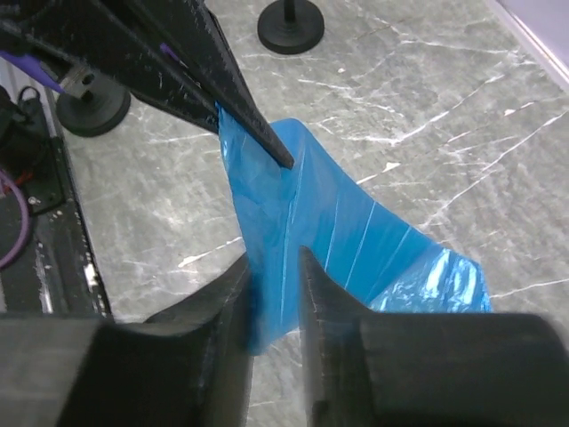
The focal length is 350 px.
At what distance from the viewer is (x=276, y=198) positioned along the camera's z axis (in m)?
0.15

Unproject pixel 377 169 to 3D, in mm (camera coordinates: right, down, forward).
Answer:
(120, -59, 487)

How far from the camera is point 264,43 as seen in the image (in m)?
0.56

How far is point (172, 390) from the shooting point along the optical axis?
54 millimetres

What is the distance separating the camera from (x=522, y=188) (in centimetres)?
46.6

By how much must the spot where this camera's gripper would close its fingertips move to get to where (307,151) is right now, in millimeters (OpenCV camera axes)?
(13, -48, 21)

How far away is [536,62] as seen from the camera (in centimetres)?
52.8

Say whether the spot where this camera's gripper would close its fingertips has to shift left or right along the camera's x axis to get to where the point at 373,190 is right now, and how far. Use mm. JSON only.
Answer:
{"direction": "right", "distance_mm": 118}

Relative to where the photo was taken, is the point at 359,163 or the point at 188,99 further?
the point at 359,163

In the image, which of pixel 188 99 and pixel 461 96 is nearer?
pixel 188 99

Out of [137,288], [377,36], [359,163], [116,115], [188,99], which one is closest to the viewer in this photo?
[188,99]

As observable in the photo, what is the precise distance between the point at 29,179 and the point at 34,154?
0.123ft

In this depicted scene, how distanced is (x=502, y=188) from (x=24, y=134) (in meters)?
0.66

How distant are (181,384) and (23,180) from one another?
58.6 cm

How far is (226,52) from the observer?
0.382 feet

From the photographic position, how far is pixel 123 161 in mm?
516

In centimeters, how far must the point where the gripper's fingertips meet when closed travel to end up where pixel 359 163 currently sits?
36.7

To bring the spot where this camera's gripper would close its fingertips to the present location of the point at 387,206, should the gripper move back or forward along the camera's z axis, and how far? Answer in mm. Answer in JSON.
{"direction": "forward", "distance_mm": 320}

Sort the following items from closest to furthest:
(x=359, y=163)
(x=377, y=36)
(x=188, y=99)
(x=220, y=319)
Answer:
(x=220, y=319) < (x=188, y=99) < (x=359, y=163) < (x=377, y=36)

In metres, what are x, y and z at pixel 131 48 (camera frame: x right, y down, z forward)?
(-0.046, -0.047, 0.100)

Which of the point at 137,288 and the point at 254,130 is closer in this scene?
the point at 254,130

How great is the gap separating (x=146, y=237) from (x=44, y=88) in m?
0.33

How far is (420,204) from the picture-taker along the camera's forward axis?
1.532 feet

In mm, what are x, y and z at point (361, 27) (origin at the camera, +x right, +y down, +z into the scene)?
(115, -303, 570)

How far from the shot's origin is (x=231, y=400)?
0.09 metres

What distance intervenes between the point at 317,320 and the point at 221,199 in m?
0.42

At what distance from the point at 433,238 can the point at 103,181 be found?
46.8cm
